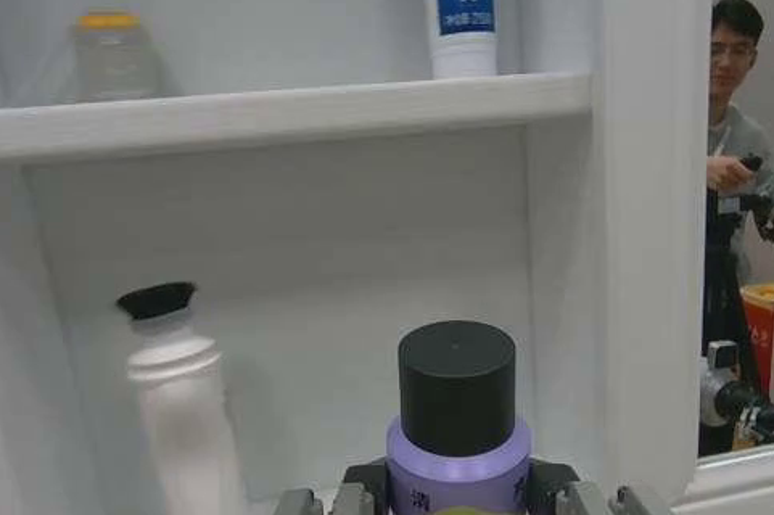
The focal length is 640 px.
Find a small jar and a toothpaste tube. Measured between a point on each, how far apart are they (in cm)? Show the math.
Small jar: pixel (113, 55), depth ≈ 29.9 cm
Toothpaste tube: pixel (461, 4), depth ≈ 29.0 cm
Offset in the image plane ≈ 16.6 cm
Depth offset = 29.9 - 29.0 = 0.9 cm
Distance = sqrt(offset in the image plane^2 + depth offset^2) = sqrt(16.6^2 + 0.9^2) = 16.6 cm
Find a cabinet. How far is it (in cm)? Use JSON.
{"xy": [247, 113], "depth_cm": 26.1}
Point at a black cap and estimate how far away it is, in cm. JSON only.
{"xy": [457, 440], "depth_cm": 18.5}
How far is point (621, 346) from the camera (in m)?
0.28
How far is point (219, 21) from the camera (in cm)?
30.8
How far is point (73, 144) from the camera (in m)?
0.25
